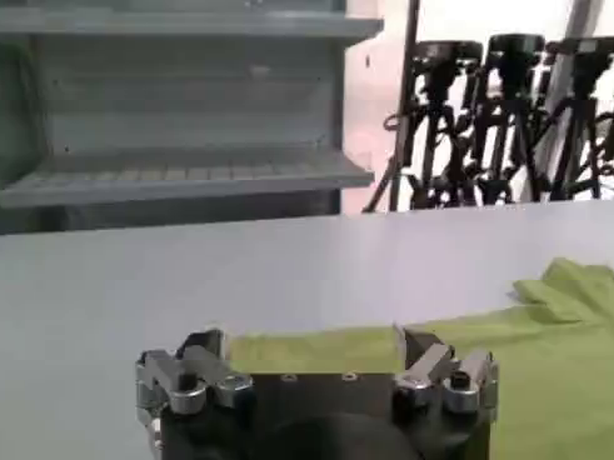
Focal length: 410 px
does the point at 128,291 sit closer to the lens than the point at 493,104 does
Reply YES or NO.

YES

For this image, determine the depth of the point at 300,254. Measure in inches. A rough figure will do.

About 20 inches

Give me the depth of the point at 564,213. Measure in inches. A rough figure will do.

About 26 inches

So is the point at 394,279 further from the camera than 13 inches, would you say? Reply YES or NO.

YES

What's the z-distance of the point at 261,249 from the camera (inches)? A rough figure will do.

About 20 inches

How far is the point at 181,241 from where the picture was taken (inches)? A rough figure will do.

About 21 inches

